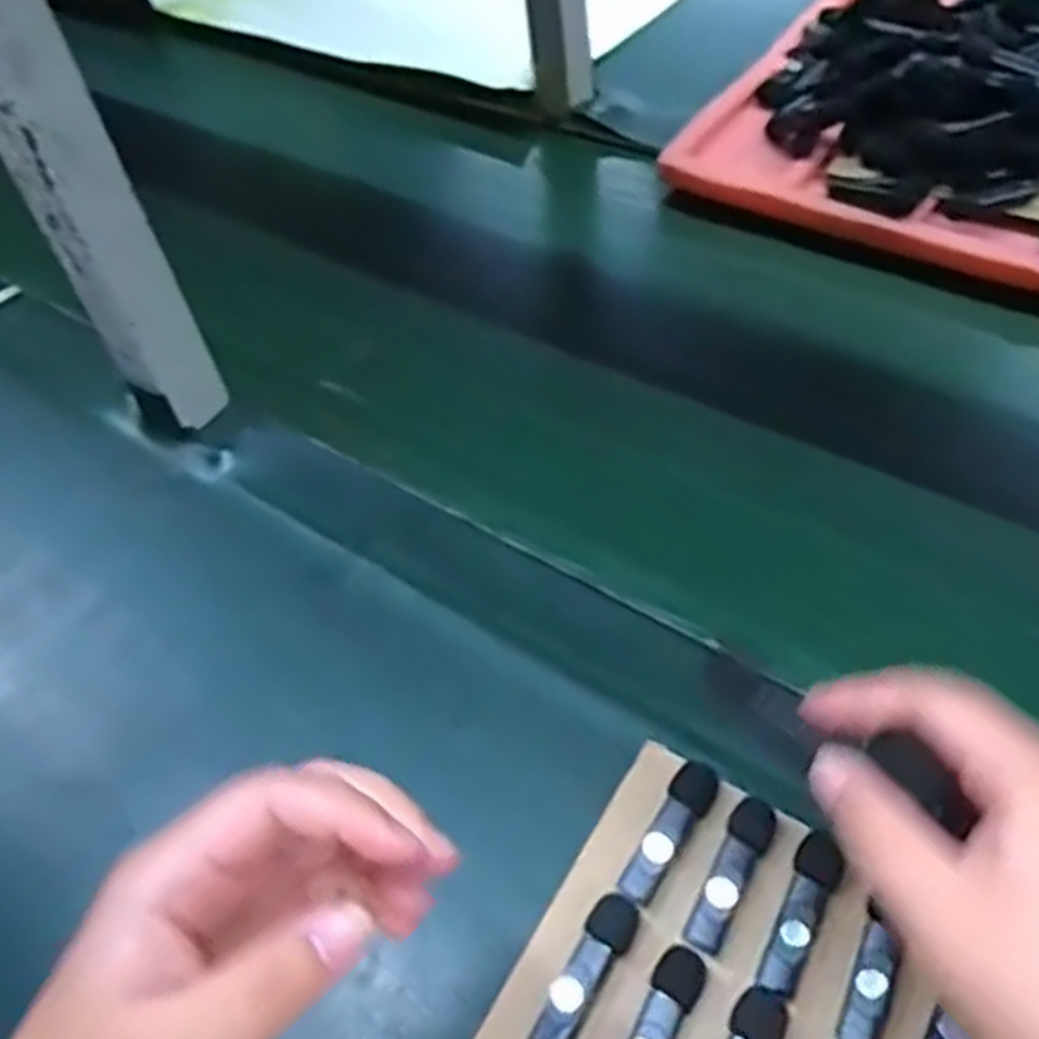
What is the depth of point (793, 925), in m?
0.39
